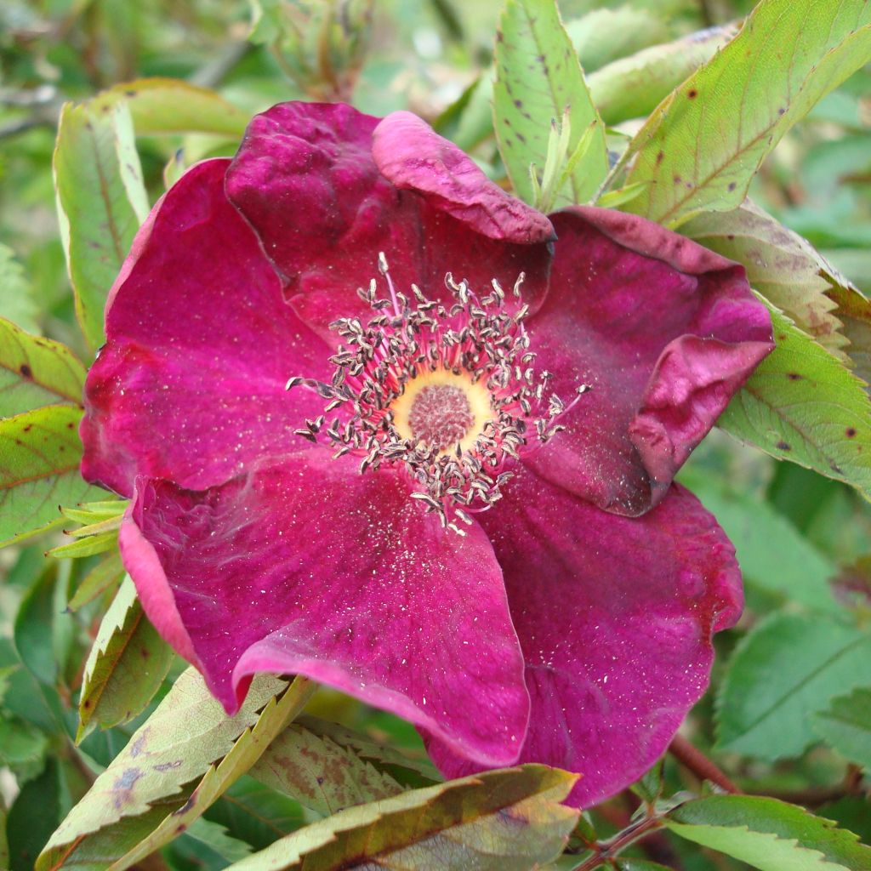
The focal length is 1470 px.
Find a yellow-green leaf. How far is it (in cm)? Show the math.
Pixel: (122, 664)
Edges: (103, 727), (133, 583)
Span in the image = sqrt((133 - 103)**2 + (727 - 583)**2) = 147 px
True span ~ 1.3 cm
Depth = focal length * true span / span in the image = 1470 * 1.3 / 147 = 13.0 cm
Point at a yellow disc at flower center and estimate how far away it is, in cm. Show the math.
Pixel: (442, 410)
Edges: (392, 410), (492, 409)
Span in the image = sqrt((492 - 392)**2 + (410 - 409)**2) = 100 px
True span ~ 1.1 cm
Depth = focal length * true span / span in the image = 1470 * 1.1 / 100 = 16.2 cm
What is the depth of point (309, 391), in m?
0.144
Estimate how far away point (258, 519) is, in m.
0.136
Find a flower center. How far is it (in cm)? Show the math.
Pixel: (439, 393)
Edges: (332, 327), (543, 442)
Span in the image = sqrt((543 - 332)**2 + (442 - 327)**2) = 240 px
True span ~ 2.4 cm
Depth = focal length * true span / span in the image = 1470 * 2.4 / 240 = 14.7 cm
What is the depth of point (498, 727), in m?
0.122
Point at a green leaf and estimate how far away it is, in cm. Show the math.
Pixel: (98, 203)
Edges: (94, 350), (99, 105)
Span in the image = sqrt((99 - 94)**2 + (350 - 105)**2) = 245 px
True span ~ 2.4 cm
Depth = focal length * true span / span in the image = 1470 * 2.4 / 245 = 14.4 cm
